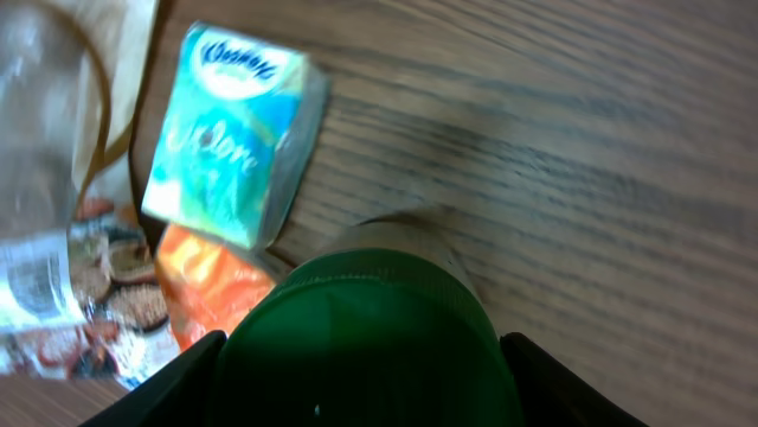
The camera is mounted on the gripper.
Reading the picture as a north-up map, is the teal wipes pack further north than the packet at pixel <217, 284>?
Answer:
yes
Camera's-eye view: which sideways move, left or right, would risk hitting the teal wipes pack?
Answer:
left
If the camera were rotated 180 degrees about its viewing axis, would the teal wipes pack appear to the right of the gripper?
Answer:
yes
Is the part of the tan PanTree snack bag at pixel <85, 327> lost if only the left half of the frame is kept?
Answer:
no
